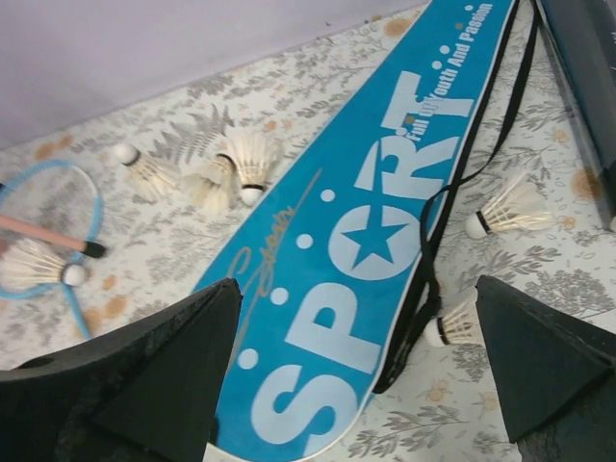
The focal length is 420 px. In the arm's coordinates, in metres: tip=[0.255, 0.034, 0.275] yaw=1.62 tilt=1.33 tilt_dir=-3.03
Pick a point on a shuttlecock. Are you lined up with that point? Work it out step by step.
Shuttlecock: pixel (515, 211)
Going straight down, the gripper lands at: (430, 379)
Gap right in the image ≈ 0.094 m
Gap up in the image ≈ 0.143 m
Image right, in the arm's axes = (cos(yaw), sin(yaw)) = (cos(1.62), sin(1.62)) = (-0.049, 0.999)
Image up, in the arm's axes = (-sin(yaw), cos(yaw)) = (-0.999, -0.049)
Move = gap right * image right + gap up * image up = 0.094 * (-0.049, 0.999) + 0.143 * (-0.999, -0.049) = (-0.147, 0.087) m
Target = tip + move = (0.255, 0.034) + (-0.147, 0.087) = (0.108, 0.121) m
Distance to move = sqrt((-0.147)^2 + 0.087^2) = 0.171 m
Lined up (within 0.02 m)? 0.171 >= 0.02, so no
